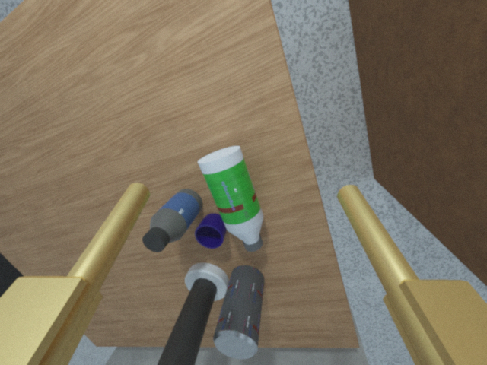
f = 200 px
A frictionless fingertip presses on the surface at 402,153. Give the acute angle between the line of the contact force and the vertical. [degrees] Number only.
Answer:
90
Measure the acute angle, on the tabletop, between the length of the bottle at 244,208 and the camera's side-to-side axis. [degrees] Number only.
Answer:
71
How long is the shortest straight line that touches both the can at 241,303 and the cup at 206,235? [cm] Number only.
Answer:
7.5
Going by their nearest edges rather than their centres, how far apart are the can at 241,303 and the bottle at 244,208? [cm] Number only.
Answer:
7.1
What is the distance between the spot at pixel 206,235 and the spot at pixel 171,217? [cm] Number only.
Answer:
10.1
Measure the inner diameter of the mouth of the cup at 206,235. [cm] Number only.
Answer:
4.3
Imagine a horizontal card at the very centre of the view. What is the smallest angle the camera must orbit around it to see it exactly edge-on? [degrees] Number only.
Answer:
63
